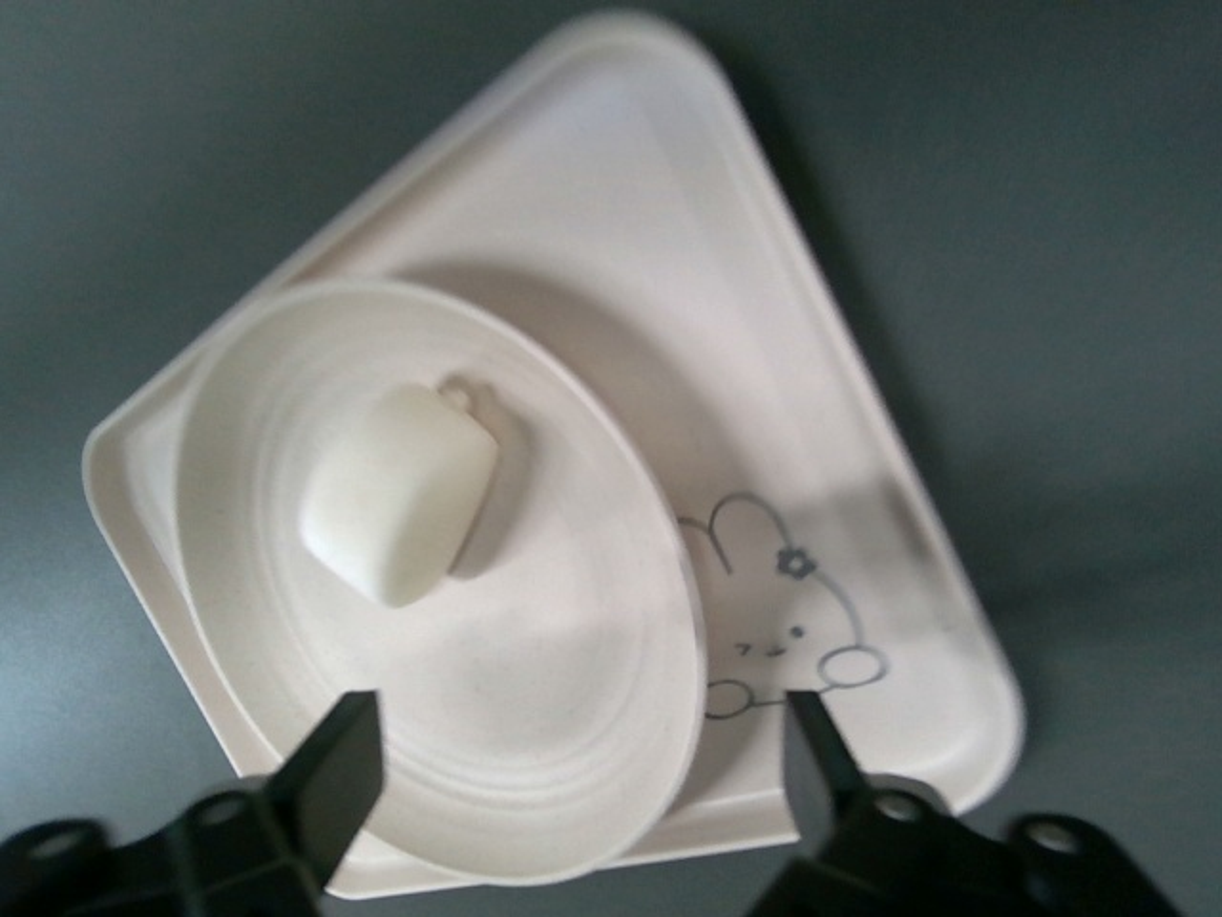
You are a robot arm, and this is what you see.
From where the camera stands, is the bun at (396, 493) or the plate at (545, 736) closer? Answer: the bun
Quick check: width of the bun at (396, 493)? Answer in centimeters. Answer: 4.6 centimeters
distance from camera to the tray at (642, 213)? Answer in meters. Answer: 0.187 meters
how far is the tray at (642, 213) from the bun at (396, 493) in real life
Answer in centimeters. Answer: 9.9 centimeters
